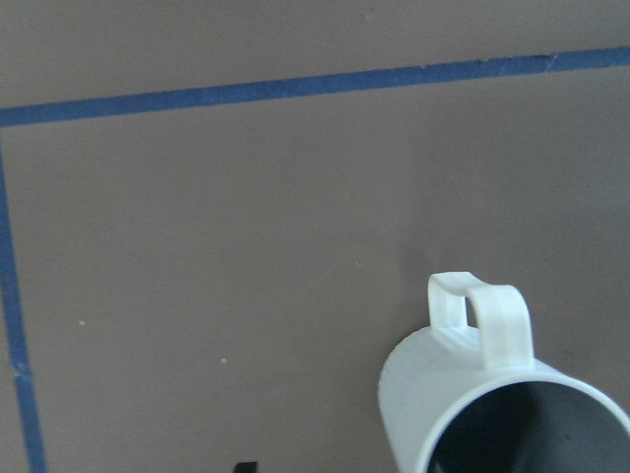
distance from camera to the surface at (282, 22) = 24.3 cm
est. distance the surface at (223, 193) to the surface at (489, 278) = 15.1 cm
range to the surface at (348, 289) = 24.8 cm
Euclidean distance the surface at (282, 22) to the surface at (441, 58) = 8.7 cm
